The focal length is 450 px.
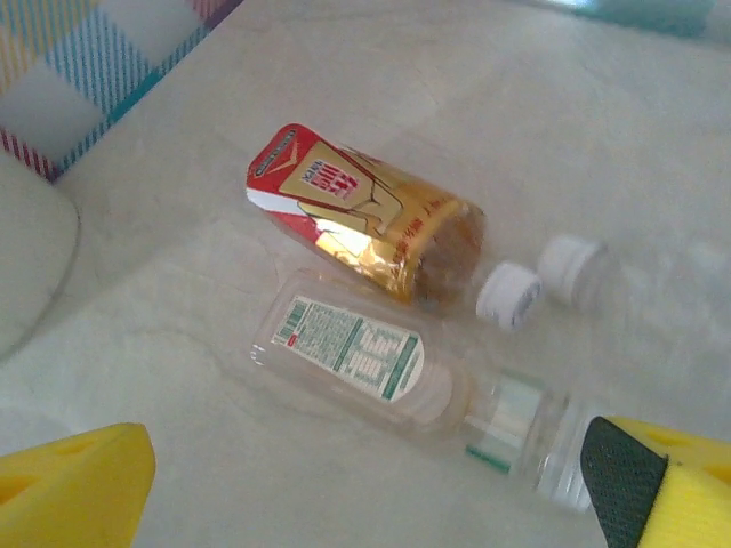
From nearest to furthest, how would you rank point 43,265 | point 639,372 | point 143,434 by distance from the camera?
point 143,434
point 639,372
point 43,265

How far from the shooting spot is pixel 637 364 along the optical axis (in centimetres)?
20.7

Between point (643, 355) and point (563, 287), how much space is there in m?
0.050

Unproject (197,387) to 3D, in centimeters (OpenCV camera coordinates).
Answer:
(-10.9, 7.5, 30.0)

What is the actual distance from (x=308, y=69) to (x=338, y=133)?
101 mm

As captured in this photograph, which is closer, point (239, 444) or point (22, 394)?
point (239, 444)

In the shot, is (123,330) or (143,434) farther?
(123,330)

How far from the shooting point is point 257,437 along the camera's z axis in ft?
0.875

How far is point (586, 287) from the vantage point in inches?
7.89

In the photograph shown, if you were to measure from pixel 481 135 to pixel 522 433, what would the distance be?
0.670ft

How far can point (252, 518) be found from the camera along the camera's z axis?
0.245 meters

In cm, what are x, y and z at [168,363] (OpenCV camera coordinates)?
(-13.7, 6.3, 32.0)

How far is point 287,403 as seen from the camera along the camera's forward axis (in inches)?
10.60

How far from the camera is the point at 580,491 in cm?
16.5

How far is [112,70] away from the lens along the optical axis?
1.787 ft

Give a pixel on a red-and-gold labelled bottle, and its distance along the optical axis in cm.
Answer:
(363, 217), 22.5 cm

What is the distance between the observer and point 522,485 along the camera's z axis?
0.669 feet

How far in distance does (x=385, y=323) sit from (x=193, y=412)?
0.165 metres

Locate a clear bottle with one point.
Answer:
(360,363)
